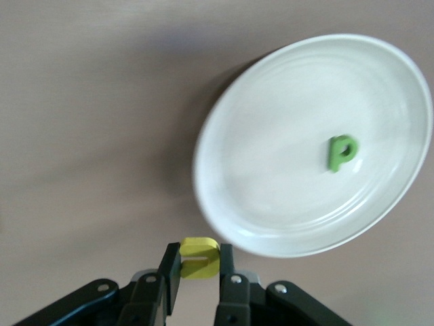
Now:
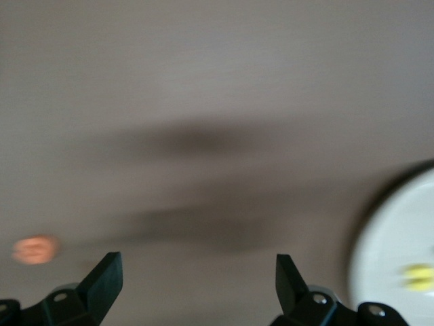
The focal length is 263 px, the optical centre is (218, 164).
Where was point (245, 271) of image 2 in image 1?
[112, 215]
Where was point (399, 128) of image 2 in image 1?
[222, 21]
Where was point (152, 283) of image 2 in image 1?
[25, 247]
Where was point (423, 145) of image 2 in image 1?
[257, 37]
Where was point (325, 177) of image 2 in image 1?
[154, 102]
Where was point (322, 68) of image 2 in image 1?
out of view
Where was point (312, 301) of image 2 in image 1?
on the gripper
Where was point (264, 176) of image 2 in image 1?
[85, 116]
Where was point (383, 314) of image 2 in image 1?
on the gripper
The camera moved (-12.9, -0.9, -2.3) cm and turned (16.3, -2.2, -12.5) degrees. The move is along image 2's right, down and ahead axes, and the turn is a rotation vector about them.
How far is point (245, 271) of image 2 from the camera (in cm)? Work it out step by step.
Match in image 1: (112, 215)
Lens distortion: small
Without the rotation = (112, 215) rotated by (-16.3, 2.2, 12.5) degrees = (97, 271)
Disparity in x = 97 − 245 = -148 px
Pixels from centre = 97 − 218 = -121 px
Depth = (focal length × move right − pixels from centre × move ahead) / disparity = (263 × (-12.9) − (-121) × (-2.3)) / (-148) = (-3392.7 − 278.3) / (-148) = -3671 / (-148) = 24.8 cm
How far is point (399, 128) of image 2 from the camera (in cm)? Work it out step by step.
Match in image 1: (222, 21)
Lens distortion: small
Without the rotation = (222, 21) rotated by (-16.3, 2.2, 12.5) degrees = (251, 111)
Disparity in x = 251 − 399 = -148 px
Pixels from centre = 251 − 218 = 33 px
Depth = (focal length × move right − pixels from centre × move ahead) / disparity = (263 × (-12.9) − 33 × (-2.3)) / (-148) = (-3392.7 − (-75.9)) / (-148) = -3316.8 / (-148) = 22.4 cm
